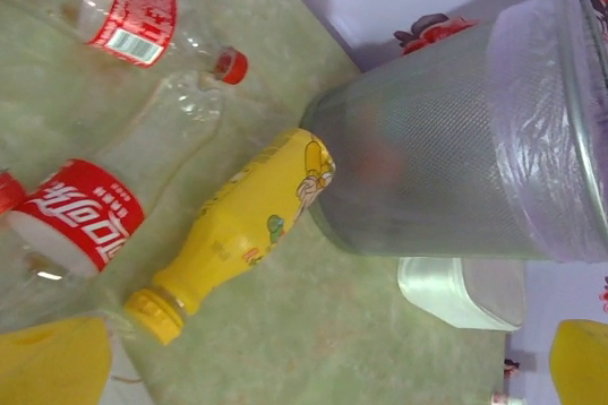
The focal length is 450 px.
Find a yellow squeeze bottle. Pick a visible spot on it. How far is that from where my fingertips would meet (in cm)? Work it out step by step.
Where the fingertips would meet: pixel (328, 312), depth ≈ 9.5 cm
Yellow squeeze bottle: pixel (257, 207), depth ≈ 35.2 cm
Forward = object depth - fingertip depth = 35.2 - 9.5 = 25.7 cm
Right of the fingertips ≈ -5.3 cm
Down from the fingertips ≈ -0.3 cm
Straight-line distance = √(forward² + right² + down²) = √(25.7² + (-5.3)² + (-0.3)²) = 26.2 cm
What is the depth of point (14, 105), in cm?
29.0
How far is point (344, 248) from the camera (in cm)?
49.8
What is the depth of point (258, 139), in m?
0.452
